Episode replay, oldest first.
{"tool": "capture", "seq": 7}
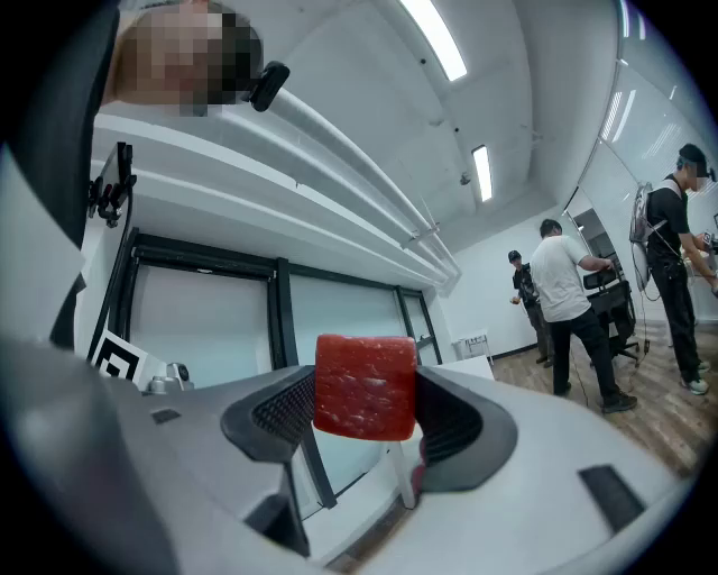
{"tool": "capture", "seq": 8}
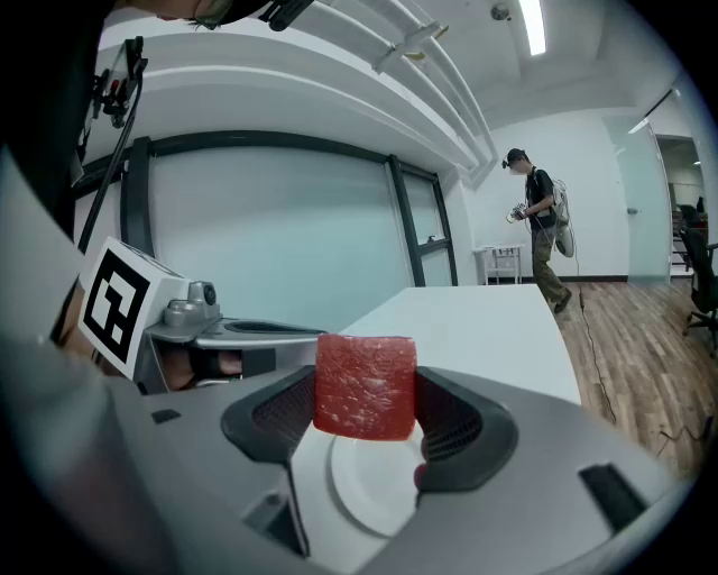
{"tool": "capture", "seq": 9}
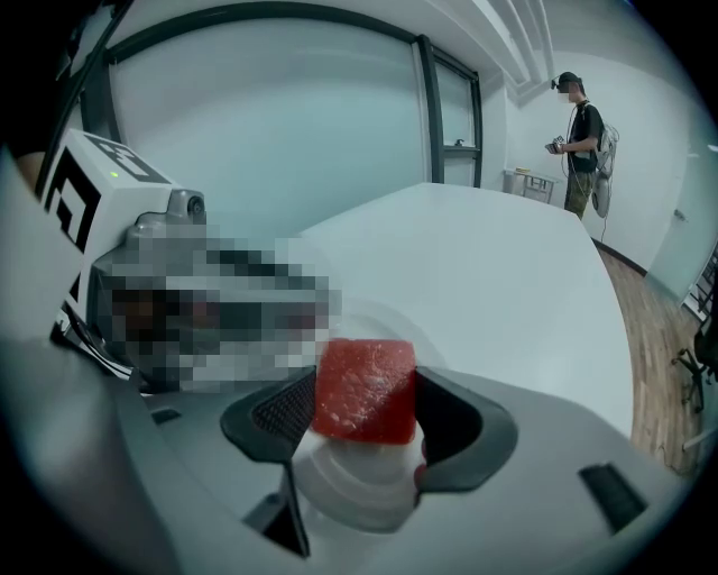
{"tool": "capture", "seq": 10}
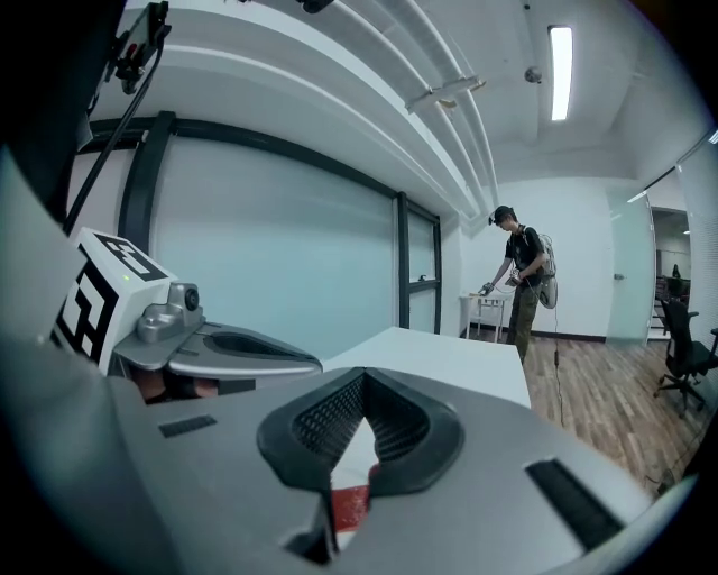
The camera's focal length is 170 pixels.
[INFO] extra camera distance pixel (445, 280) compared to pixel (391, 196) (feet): 2.4
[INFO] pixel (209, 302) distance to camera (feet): 1.9
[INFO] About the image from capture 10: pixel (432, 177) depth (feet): 4.5
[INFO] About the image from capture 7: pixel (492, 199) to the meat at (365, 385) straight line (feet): 15.6
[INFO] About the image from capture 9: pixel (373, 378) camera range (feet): 0.3
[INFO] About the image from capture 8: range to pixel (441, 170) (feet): 5.6
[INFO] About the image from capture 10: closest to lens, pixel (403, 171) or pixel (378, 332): pixel (403, 171)
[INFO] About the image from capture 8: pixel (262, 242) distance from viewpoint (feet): 2.5
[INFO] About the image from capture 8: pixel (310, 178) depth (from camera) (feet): 2.9
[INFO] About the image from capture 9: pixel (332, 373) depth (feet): 0.3
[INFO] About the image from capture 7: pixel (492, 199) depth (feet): 10.2
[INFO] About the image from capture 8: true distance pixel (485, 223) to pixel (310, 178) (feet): 9.2
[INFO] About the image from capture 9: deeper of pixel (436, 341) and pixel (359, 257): pixel (359, 257)
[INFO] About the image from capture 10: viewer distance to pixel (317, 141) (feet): 2.4
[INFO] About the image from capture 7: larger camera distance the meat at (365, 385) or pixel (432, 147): pixel (432, 147)
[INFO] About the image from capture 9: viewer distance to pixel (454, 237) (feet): 0.9
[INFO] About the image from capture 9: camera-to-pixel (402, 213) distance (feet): 1.3
